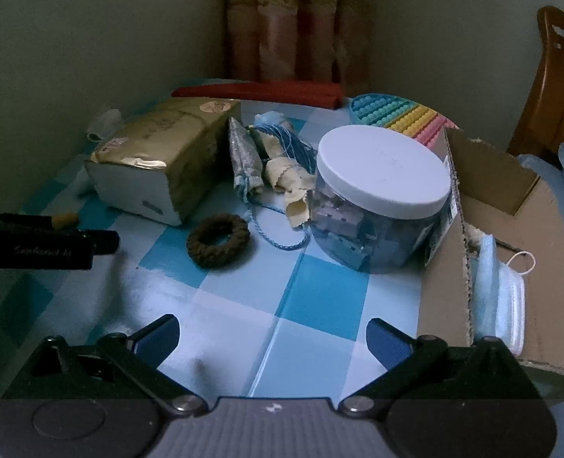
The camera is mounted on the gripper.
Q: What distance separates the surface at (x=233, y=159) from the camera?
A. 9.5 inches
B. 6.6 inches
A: A. 9.5 inches
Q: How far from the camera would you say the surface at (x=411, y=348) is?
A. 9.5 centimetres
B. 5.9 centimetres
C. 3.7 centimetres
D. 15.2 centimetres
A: A. 9.5 centimetres
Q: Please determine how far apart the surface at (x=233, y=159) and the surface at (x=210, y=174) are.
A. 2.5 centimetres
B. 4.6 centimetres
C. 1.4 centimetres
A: A. 2.5 centimetres
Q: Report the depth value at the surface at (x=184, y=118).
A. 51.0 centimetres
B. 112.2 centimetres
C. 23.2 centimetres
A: C. 23.2 centimetres
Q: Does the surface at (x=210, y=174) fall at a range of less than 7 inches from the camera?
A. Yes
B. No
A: B. No
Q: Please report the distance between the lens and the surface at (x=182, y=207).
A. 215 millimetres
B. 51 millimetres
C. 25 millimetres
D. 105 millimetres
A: A. 215 millimetres
